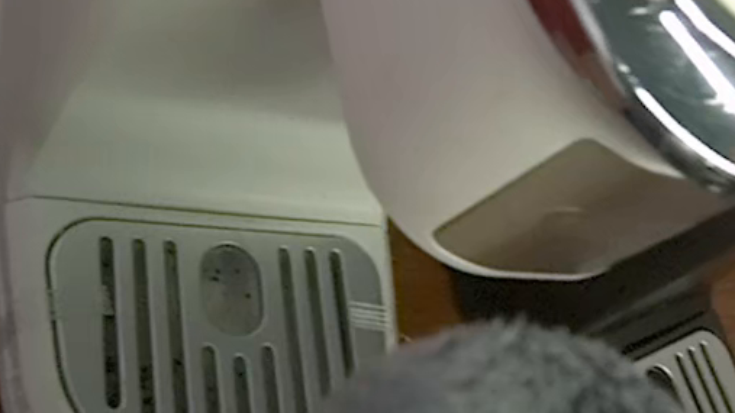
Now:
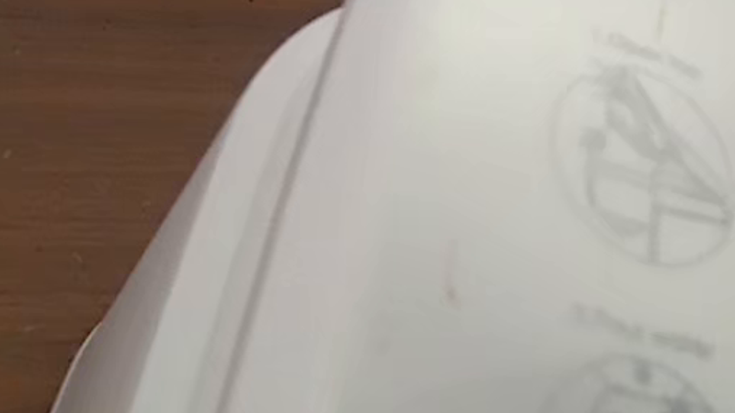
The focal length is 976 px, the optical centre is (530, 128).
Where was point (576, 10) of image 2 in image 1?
out of view
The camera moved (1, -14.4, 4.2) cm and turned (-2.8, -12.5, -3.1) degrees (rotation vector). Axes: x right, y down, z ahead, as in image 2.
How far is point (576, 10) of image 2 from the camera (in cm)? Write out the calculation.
Same point in image 1: out of view, so can't triangulate
Depth by eye ≈ 11.1 cm
